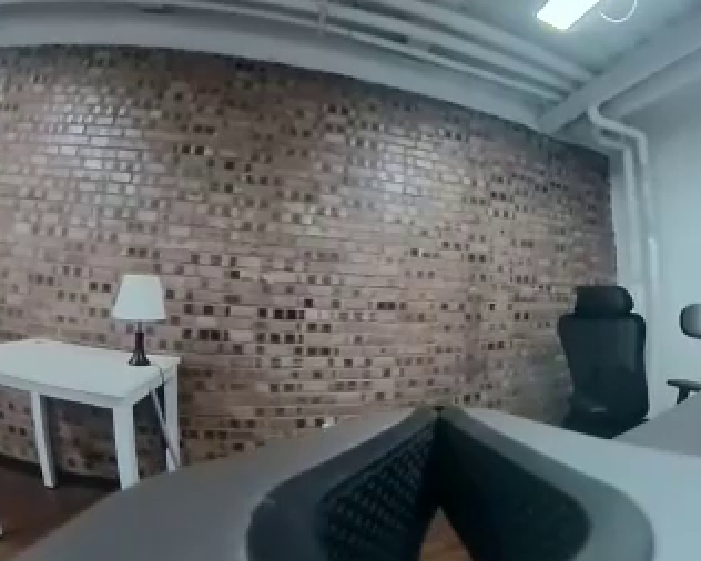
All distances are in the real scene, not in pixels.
As the crow flies, pixel (395,220) to pixel (533,116) is 1.39 metres.
Pixel (395,220) sits 1.84 metres from the camera.
The range offset of pixel (533,116) beyond pixel (557,63) is 0.51 metres.
The camera sees pixel (367,267) at a depth of 1.80 metres.
The range from the camera to pixel (340,384) is 1.75 metres.
The depth at pixel (322,116) is 1.78 metres.
